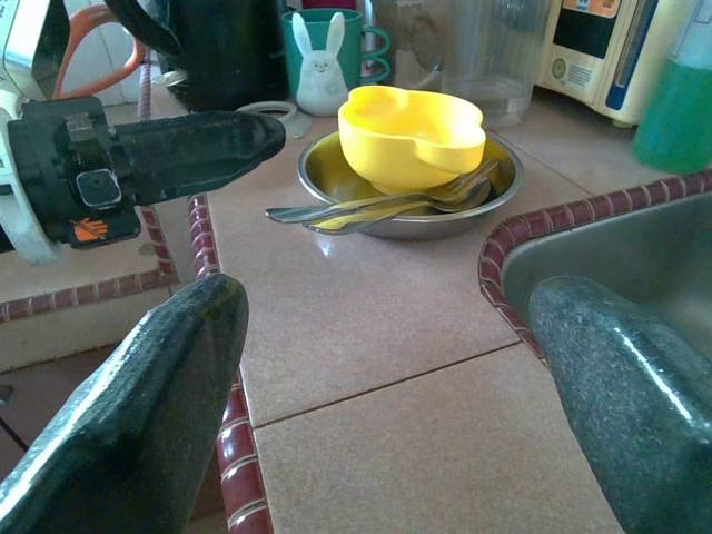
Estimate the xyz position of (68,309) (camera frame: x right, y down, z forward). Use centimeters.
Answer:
(-28.0, 4.7, 43.3)

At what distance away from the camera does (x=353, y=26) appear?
1.410ft

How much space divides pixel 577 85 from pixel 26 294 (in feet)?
1.904

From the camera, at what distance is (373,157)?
0.310 meters

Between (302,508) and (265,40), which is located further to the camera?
(265,40)

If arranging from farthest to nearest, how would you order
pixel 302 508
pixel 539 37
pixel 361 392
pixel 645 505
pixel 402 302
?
pixel 539 37
pixel 402 302
pixel 361 392
pixel 302 508
pixel 645 505

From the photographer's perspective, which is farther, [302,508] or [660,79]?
[660,79]

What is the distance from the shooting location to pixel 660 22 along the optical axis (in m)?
0.347

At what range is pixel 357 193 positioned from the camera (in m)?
0.334

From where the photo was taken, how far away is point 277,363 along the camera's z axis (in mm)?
224

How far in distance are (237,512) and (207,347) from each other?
127 millimetres

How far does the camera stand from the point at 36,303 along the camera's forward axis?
1.410ft

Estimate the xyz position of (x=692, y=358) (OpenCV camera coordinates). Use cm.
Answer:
(4.8, 1.4, 6.3)

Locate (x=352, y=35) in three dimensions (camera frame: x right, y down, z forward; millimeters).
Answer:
(-2, -222, 433)

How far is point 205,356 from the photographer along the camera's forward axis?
0.075m

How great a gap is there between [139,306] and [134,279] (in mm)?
29

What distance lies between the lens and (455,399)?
20.3cm

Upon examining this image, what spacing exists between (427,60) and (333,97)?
0.107m

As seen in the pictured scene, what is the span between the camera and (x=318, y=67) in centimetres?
44.0

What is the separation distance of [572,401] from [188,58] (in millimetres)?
495

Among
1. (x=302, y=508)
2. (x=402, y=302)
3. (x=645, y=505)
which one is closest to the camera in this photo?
(x=645, y=505)

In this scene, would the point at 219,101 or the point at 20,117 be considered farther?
the point at 219,101

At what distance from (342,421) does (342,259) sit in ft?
0.380
